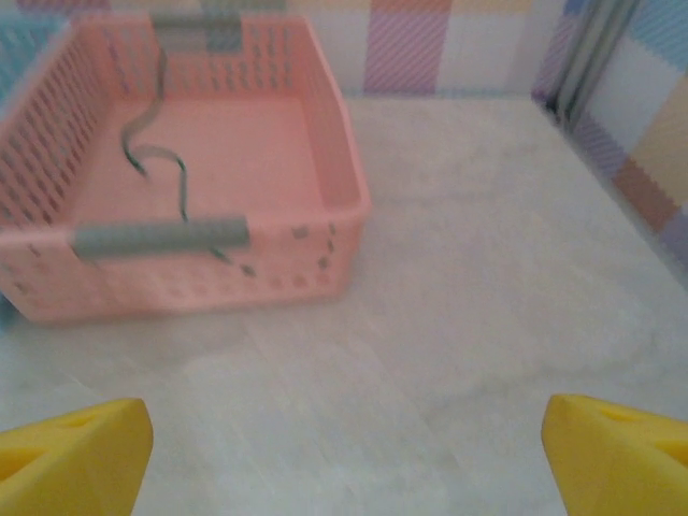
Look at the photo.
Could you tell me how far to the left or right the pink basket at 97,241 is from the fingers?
Left: 11.3 centimetres
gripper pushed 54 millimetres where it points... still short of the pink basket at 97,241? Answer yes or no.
Yes
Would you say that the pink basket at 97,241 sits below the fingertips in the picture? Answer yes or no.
No
